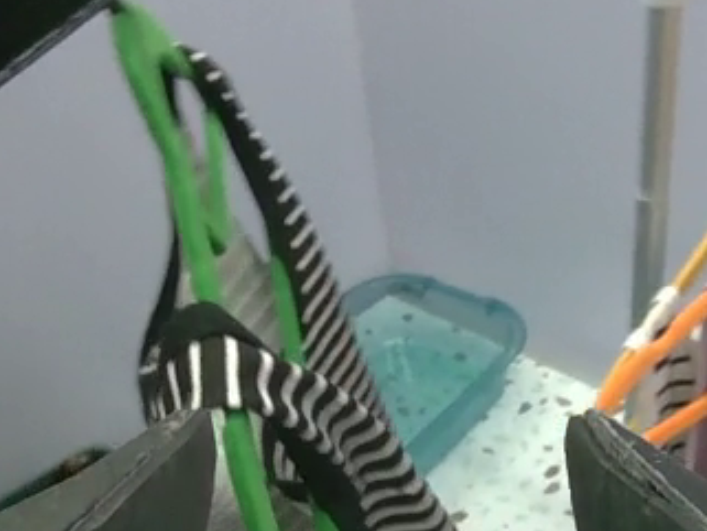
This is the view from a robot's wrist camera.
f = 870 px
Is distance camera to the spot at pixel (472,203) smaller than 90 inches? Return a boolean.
true
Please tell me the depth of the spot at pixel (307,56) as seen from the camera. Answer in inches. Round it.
41 inches
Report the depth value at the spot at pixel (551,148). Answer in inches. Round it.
36 inches
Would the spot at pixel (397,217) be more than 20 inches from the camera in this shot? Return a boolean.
true
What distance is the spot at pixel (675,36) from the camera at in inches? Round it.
20 inches
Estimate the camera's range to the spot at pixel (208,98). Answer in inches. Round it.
12 inches
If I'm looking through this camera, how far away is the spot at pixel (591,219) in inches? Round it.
36 inches
